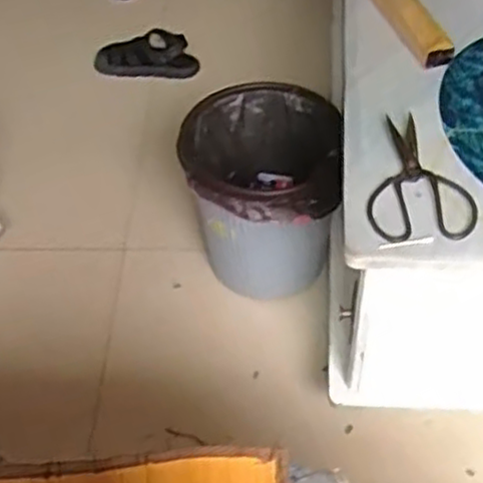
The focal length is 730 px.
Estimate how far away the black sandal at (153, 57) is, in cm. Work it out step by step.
Edges: (94, 58), (199, 62)
Physical span ~ 21.9 cm
Apparent span = sqrt((199 - 94)**2 + (62 - 58)**2) = 105 px
Depth = focal length * physical span / apparent span = 730 * 21.9 / 105 = 152.3 cm
